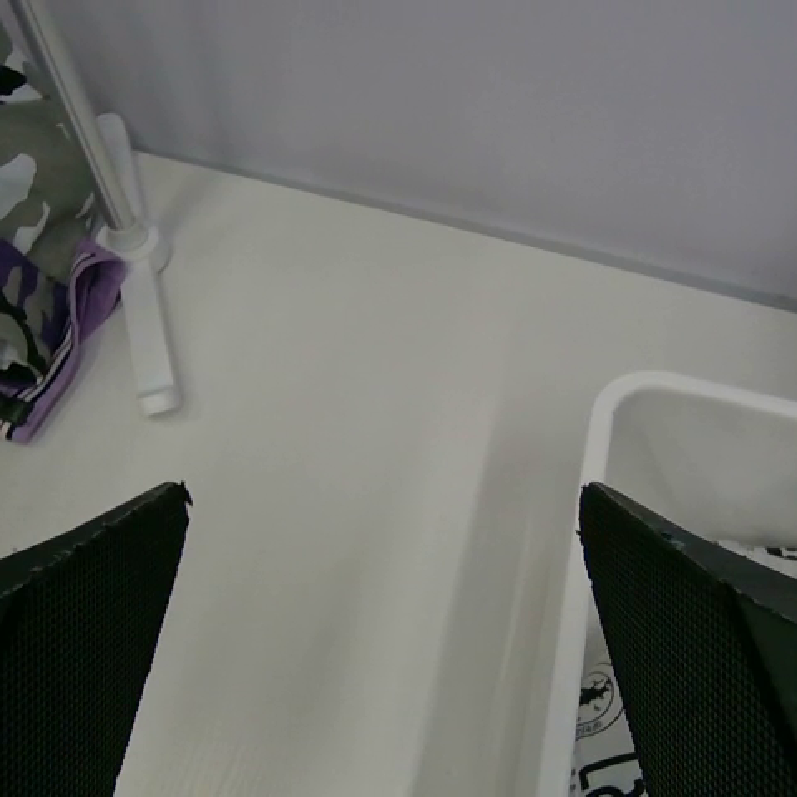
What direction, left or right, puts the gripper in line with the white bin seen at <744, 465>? right
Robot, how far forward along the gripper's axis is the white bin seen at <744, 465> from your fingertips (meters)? 0.138
